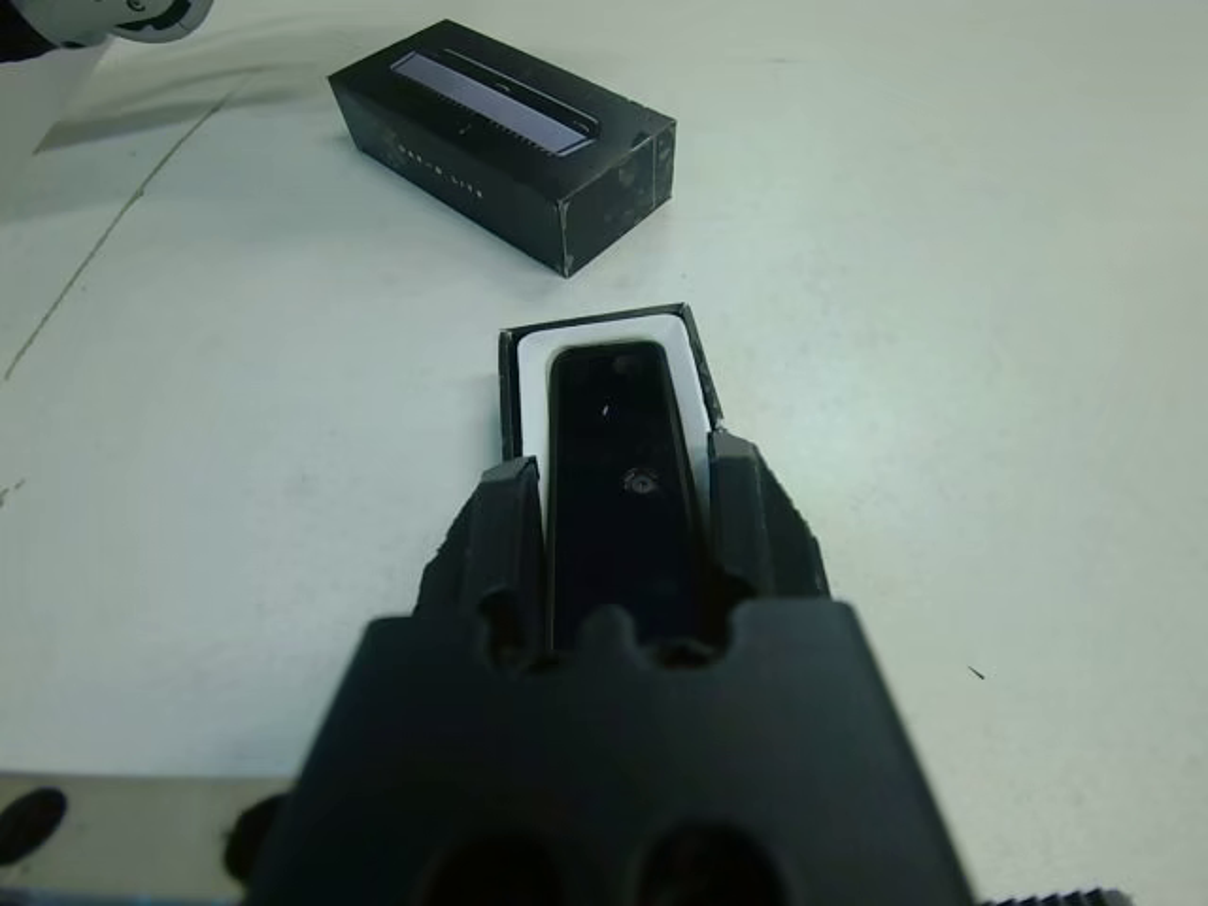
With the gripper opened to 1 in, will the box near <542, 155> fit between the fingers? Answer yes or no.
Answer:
No.
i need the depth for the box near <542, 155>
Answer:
15.8 cm.
